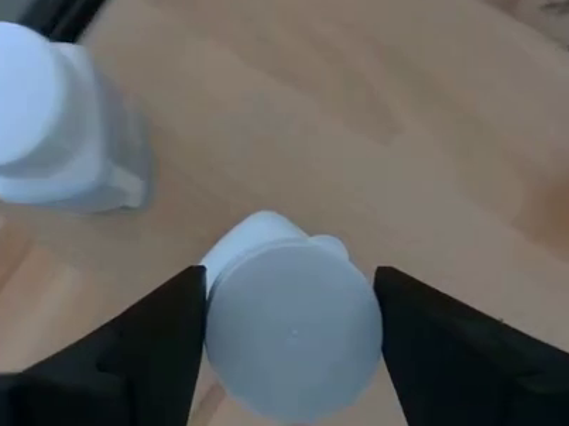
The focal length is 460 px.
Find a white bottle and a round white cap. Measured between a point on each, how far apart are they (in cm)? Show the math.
White bottle: pixel (24, 116), depth ≈ 11.6 cm
Round white cap: pixel (295, 315), depth ≈ 9.8 cm
Offset in the image plane ≈ 8.2 cm
Depth offset = 11.6 − 9.8 = 1.8 cm
Distance = √(offset in the image plane² + depth offset²) = √(8.2² + 1.8²) = 8.4 cm
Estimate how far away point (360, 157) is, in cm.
19.6
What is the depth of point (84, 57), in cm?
14.4
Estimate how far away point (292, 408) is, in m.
0.098
